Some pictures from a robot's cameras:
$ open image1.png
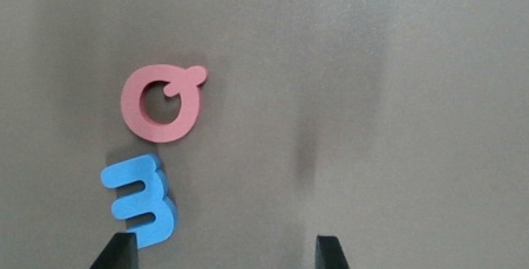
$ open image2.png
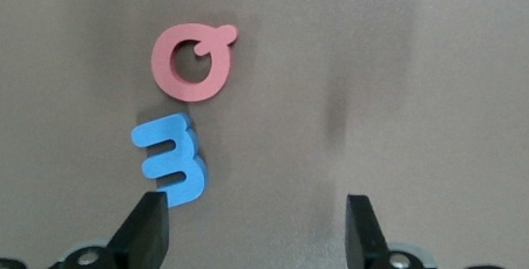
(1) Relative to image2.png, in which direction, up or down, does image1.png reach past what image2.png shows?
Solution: Up.
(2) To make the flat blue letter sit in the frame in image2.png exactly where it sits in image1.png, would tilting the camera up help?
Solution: Yes.
